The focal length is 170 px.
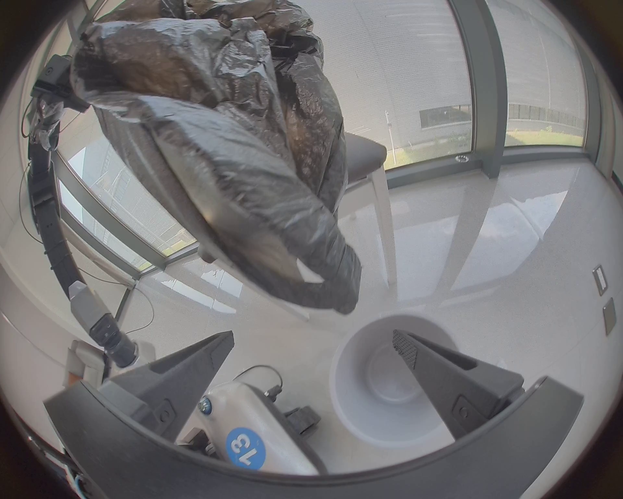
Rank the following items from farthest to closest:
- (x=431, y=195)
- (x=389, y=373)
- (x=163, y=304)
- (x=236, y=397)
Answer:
(x=163, y=304)
(x=431, y=195)
(x=389, y=373)
(x=236, y=397)

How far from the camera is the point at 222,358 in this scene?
0.238 ft

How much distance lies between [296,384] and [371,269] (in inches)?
18.71

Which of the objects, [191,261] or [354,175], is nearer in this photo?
[354,175]

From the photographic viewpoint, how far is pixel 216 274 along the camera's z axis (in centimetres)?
100.7

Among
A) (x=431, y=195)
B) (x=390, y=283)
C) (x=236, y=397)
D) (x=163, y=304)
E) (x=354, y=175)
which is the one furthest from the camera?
(x=163, y=304)

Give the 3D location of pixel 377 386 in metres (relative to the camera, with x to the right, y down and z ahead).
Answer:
(0.182, 0.372, 0.360)

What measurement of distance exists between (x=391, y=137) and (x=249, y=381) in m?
1.198

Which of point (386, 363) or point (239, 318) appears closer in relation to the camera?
point (386, 363)

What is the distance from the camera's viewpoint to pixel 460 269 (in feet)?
1.419

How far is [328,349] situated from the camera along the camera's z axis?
0.487 metres

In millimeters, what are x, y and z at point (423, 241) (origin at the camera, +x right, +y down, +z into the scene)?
(421, -31, 551)

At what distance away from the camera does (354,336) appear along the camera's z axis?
27.7 centimetres

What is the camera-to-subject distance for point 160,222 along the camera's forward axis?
1.132m

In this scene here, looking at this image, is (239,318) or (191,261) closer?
(239,318)

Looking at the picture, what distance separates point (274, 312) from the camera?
2.148ft

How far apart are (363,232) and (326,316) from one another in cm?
38.3

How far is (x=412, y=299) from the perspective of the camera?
1.521 ft

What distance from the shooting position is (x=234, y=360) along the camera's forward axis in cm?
59.2

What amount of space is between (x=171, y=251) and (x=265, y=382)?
1.710 metres

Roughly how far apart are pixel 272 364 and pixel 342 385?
0.374m

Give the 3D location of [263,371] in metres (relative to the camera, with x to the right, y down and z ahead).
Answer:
(-0.172, 0.443, 0.516)

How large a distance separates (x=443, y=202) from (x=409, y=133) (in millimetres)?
359
